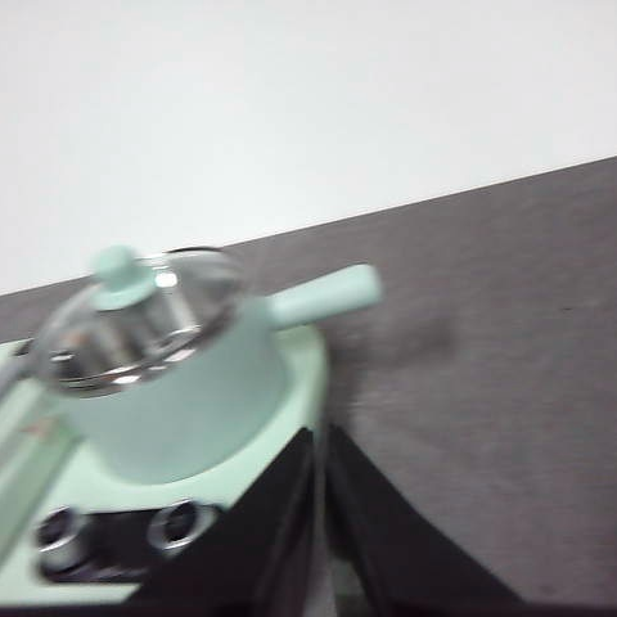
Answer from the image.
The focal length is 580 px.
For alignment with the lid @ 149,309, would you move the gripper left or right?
left
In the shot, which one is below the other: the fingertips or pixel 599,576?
Pixel 599,576.
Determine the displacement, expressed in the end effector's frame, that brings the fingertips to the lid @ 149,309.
Left 110 mm, down 67 mm and forward 250 mm.
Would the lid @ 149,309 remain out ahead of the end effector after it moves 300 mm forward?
No.
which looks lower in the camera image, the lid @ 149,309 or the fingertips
The fingertips.
